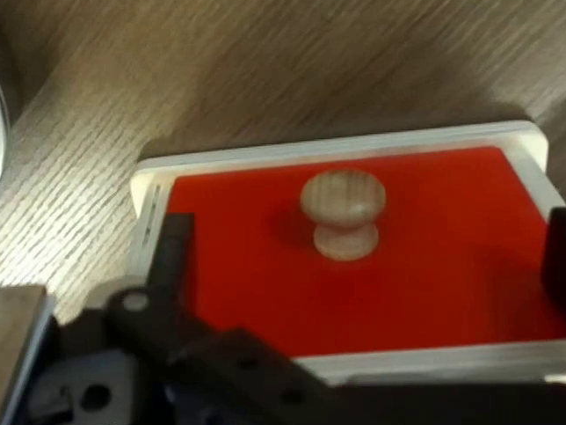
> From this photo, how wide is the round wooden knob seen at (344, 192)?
2.4 centimetres
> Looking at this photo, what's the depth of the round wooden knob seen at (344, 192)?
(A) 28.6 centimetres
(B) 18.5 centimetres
B
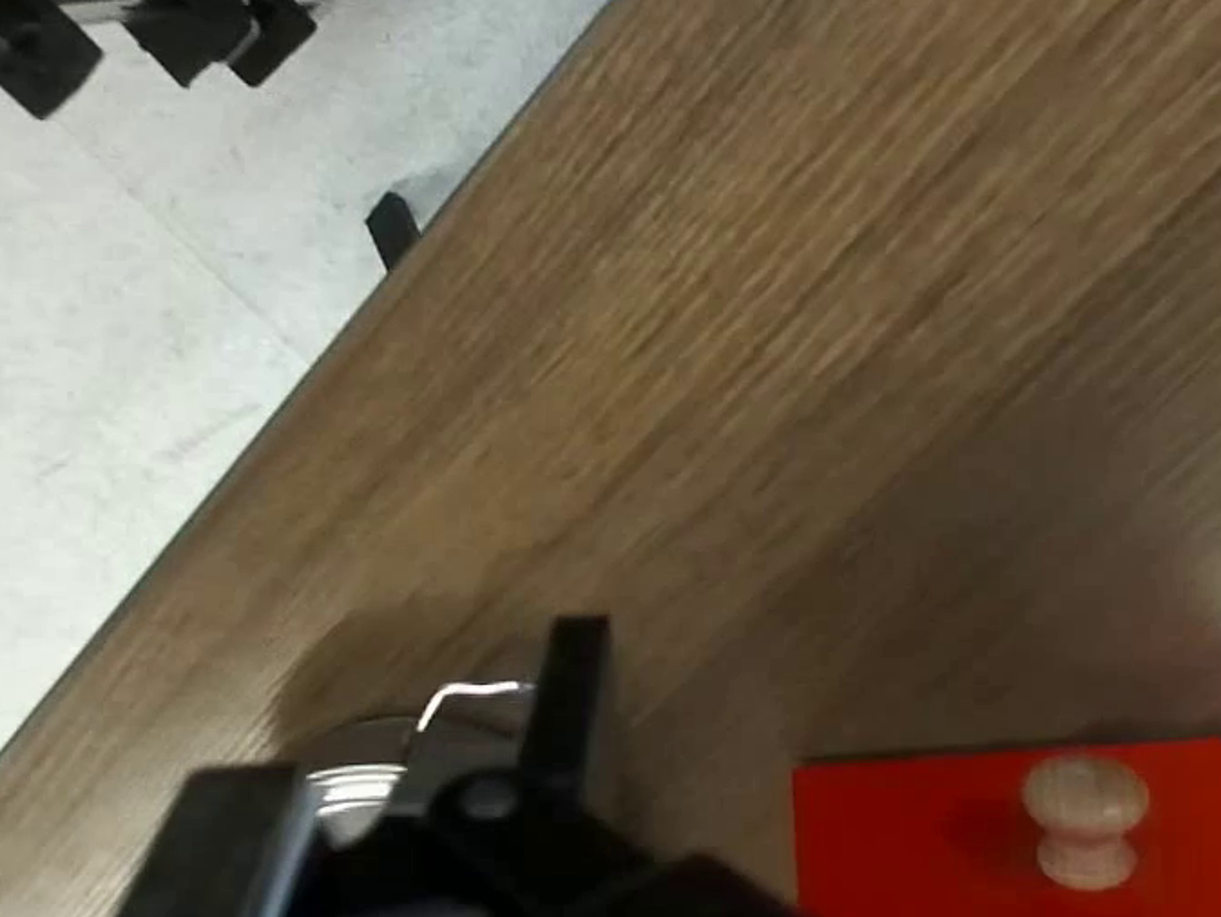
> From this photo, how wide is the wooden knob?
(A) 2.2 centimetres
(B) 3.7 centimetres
A
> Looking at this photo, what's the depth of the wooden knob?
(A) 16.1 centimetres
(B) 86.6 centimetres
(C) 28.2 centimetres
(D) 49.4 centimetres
C
